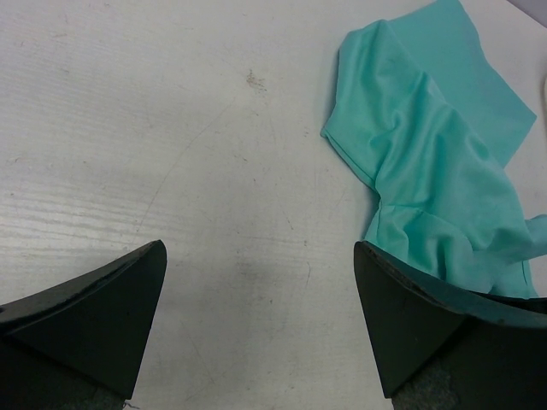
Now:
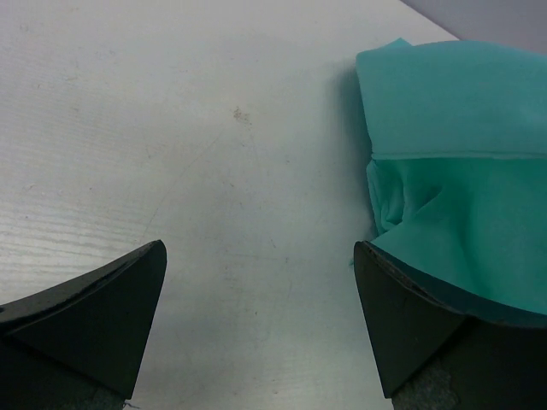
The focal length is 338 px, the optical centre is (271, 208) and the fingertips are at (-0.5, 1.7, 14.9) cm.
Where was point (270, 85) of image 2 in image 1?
[287, 46]
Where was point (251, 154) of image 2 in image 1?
[266, 124]
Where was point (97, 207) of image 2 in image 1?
[92, 183]
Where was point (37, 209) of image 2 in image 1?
[23, 185]
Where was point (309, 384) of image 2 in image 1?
[329, 378]
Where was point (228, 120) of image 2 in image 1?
[240, 85]
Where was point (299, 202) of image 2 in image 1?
[319, 178]
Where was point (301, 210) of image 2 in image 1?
[321, 188]
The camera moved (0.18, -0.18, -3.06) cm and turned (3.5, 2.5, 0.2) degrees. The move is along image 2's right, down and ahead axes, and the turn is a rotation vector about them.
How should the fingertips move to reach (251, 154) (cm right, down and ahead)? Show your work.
Same point in image 1: (266, 124)
Lens distortion: small
Without the rotation = (266, 124) rotated by (-3.5, -2.5, -0.2) degrees = (251, 146)
Parallax in y = 146 - 154 = -8 px, too small to triangulate
Estimated depth: about 30.1 cm
Right of the camera = (x - centre x) * depth / focal length = (251 - 271) * 30.1 / 338 = -1.8 cm
Down from the camera = (y - centre y) * depth / focal length = (154 - 208) * 30.1 / 338 = -4.8 cm
Offset = (right, down, depth) - fingertips = (-1.8, -4.8, 30.1) - (-0.5, 1.7, 14.9) = (-1.3, -6.5, 15.2) cm
Between the fingers? no
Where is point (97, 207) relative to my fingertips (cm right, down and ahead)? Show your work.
Same point in image 1: (92, 183)
Lens distortion: small
Without the rotation = (92, 183) rotated by (-3.5, -2.5, -0.2) degrees = (73, 204)
Parallax in x = 73 - 97 = -24 px
Pixels from centre = 73 - 271 = -198 px
Depth = (focal length * move right - pixels from centre * move ahead) / parallax = (338 * 0.18 - (-198) * (-3.06)) / (-24) = (60.84 - 605.88) / (-24) = -545.04 / (-24) = 22.7 cm
Right of the camera: about -11.9 cm
Down from the camera: about -0.1 cm
Offset = (right, down, depth) - fingertips = (-11.9, -0.1, 22.7) - (-0.5, 1.7, 14.9) = (-11.4, -1.8, 7.8) cm
Between the fingers? no
